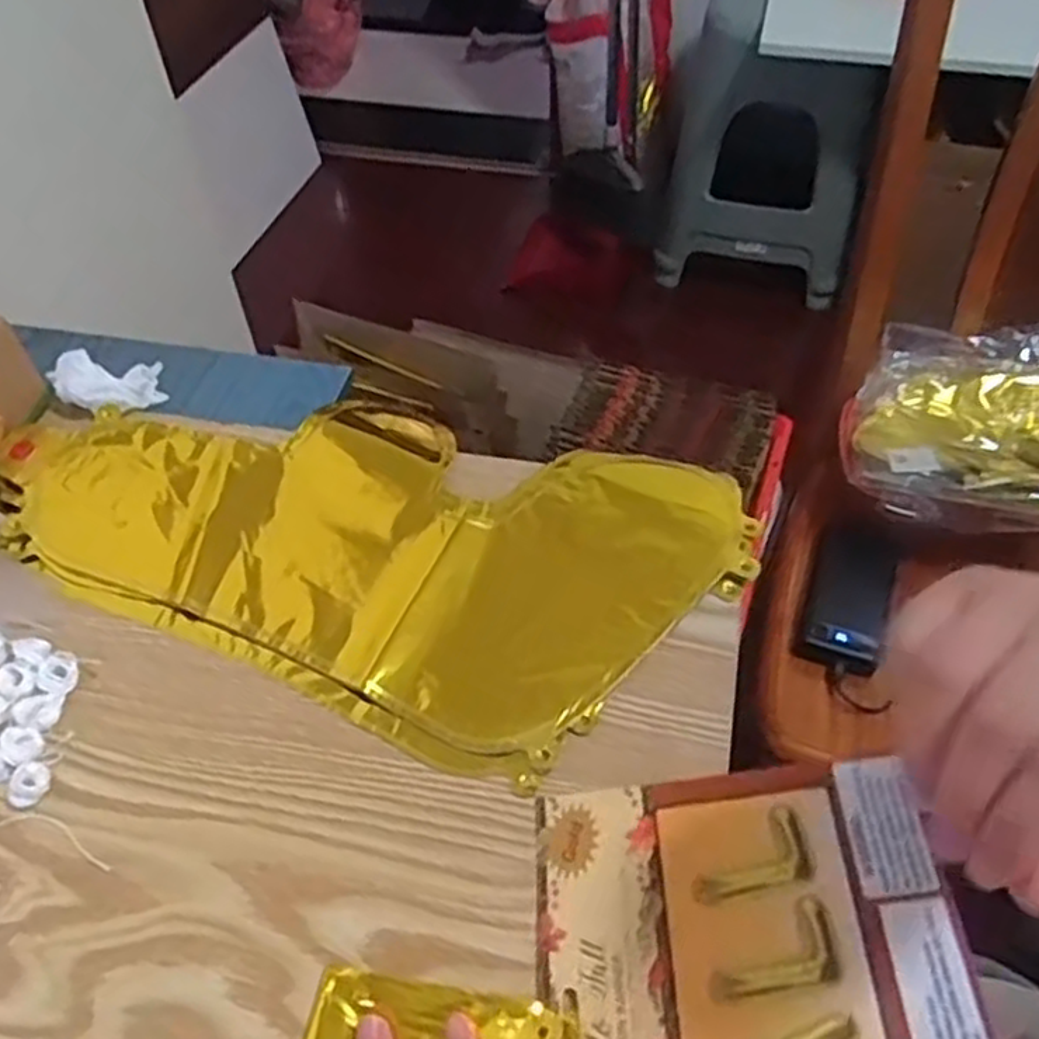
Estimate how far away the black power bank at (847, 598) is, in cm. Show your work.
Opposite edges: (868, 523), (831, 666)
Physical size ~ 13.6 cm
Size in the image = sqrt((868 - 831)**2 + (666 - 523)**2) = 148 px
Focal length ~ 910 px
Depth = focal length * physical size / size in the image = 910 * 13.6 / 148 = 83.6 cm
